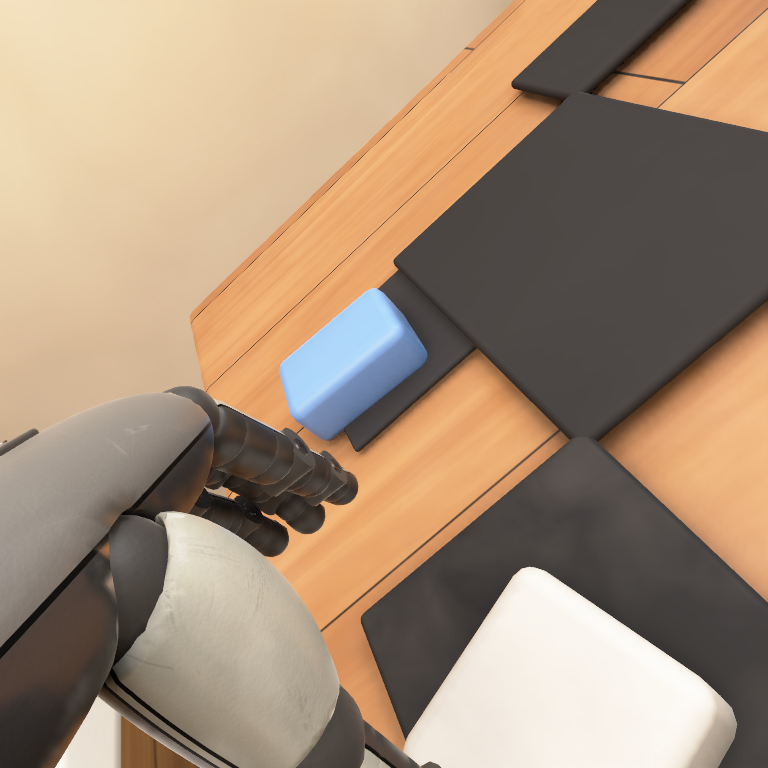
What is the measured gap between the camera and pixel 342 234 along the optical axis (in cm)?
52.3

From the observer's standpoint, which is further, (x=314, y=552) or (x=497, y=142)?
(x=497, y=142)

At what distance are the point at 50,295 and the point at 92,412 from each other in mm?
727

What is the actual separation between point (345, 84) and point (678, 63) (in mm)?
434

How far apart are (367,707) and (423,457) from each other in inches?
4.92

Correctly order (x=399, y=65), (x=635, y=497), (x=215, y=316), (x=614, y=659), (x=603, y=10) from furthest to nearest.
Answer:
(x=399, y=65) > (x=215, y=316) > (x=603, y=10) > (x=635, y=497) > (x=614, y=659)

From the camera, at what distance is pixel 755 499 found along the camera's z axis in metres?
0.21

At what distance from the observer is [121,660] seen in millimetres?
67

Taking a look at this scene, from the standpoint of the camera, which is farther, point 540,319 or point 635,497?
point 540,319

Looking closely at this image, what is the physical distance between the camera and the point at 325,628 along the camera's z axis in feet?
0.96

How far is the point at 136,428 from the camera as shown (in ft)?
0.29

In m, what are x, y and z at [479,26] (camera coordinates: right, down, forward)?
(0.121, -0.452, 0.719)

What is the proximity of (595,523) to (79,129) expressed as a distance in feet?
2.20

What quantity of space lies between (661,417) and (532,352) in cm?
7.1

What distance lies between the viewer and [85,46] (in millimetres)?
590

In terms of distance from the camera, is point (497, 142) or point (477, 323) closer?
point (477, 323)

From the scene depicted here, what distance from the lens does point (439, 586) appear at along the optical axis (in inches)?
9.92

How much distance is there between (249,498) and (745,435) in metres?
0.19

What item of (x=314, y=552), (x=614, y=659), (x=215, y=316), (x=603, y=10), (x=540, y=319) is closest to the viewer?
(x=614, y=659)

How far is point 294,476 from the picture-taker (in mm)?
148

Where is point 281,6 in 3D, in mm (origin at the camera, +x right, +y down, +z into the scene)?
(-114, -420, 633)

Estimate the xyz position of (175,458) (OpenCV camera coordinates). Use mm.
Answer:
(-33, 12, 90)

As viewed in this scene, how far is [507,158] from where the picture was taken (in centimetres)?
40.6
